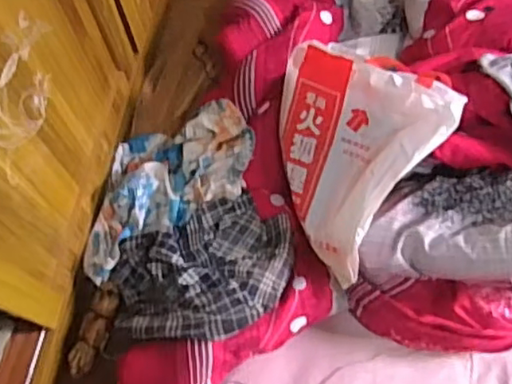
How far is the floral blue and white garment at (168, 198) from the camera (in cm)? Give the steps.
Edge pixels: (83, 255), (254, 142)
Actual size ≈ 40.2 cm
Apparent size = √((254 - 83)² + (255 - 142)²) = 205 px
Focal length ≈ 620 px
Depth = focal length × actual size / apparent size = 620 × 40.2 / 205 = 121.6 cm
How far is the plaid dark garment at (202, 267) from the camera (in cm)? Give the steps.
Edge pixels: (116, 319), (292, 237)
Actual size ≈ 34.9 cm
Apparent size = √((292 - 116)² + (319 - 237)²) = 194 px
Depth = focal length × actual size / apparent size = 620 × 34.9 / 194 = 111.5 cm
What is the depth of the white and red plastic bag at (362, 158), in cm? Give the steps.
Edge pixels: (451, 88), (330, 273)
Actual size ≈ 39.1 cm
Apparent size = √((451 - 330)² + (273 - 88)²) = 221 px
Depth = focal length × actual size / apparent size = 620 × 39.1 / 221 = 109.7 cm
